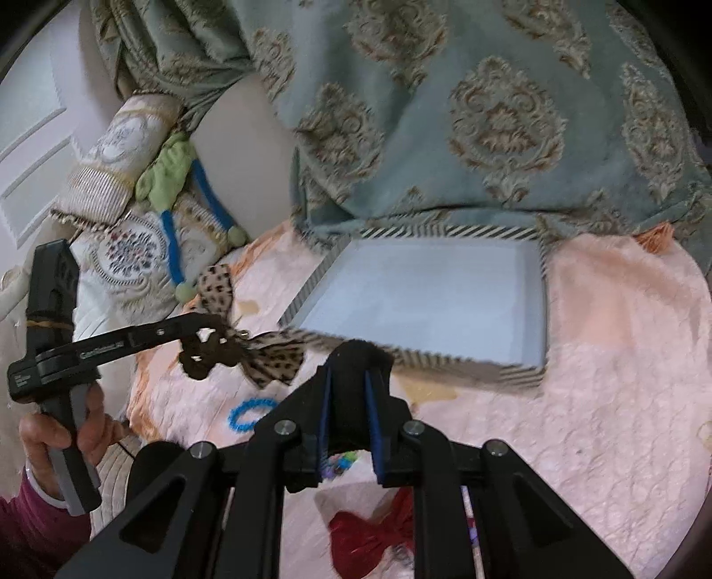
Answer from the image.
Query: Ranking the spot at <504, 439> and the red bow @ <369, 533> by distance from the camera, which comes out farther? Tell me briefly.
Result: The spot at <504, 439> is farther.
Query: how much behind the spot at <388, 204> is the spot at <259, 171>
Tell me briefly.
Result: 8.3 inches more distance.
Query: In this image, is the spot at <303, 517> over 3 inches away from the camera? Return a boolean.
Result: true
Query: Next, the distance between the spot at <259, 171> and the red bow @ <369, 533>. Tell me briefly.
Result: Roughly 31.7 inches.
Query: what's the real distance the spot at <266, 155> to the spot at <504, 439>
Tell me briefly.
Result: It comes to 30.2 inches.
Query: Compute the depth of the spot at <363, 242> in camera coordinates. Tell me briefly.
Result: 18.6 inches, roughly.
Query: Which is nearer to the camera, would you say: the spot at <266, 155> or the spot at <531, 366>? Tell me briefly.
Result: Going with the spot at <531, 366>.
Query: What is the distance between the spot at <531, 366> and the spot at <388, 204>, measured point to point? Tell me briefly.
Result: That's roughly 15.1 inches.
